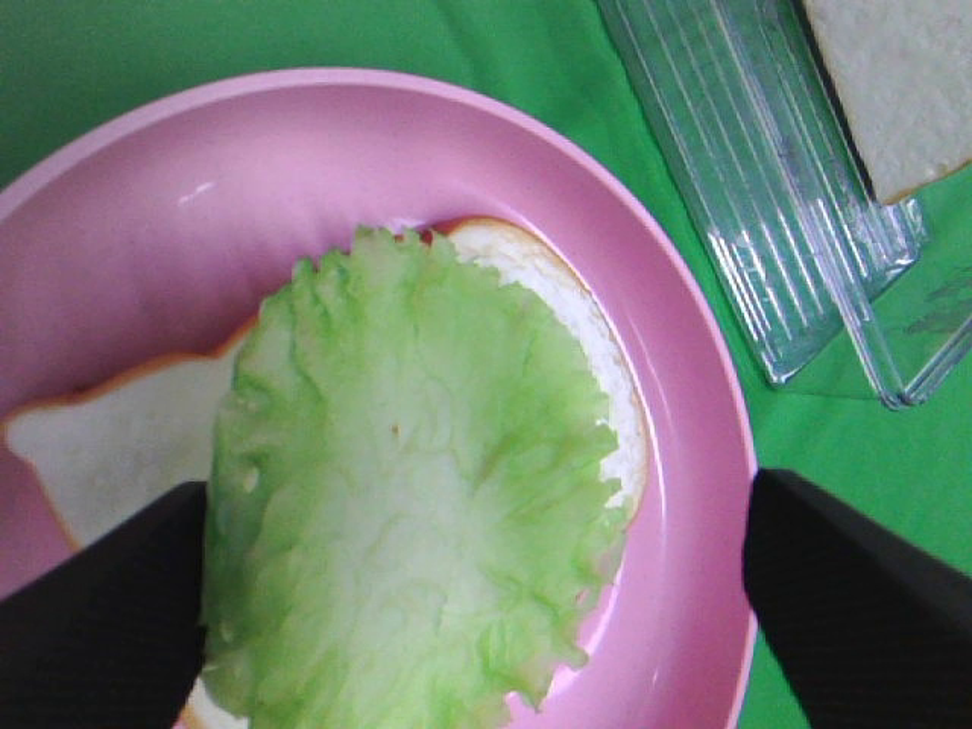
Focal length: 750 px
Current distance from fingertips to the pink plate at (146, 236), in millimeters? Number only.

94

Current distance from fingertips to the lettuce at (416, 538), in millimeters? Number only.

42

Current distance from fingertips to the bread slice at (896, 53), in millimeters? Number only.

260

